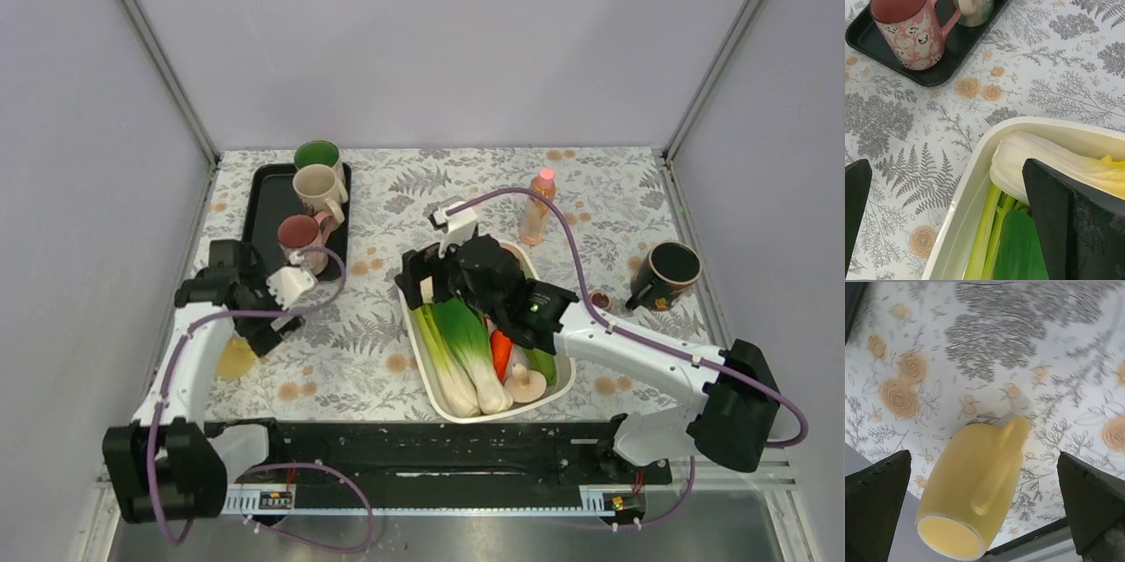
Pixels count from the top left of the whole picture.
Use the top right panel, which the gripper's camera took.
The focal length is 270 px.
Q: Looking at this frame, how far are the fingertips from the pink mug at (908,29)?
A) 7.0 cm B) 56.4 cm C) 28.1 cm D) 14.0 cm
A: C
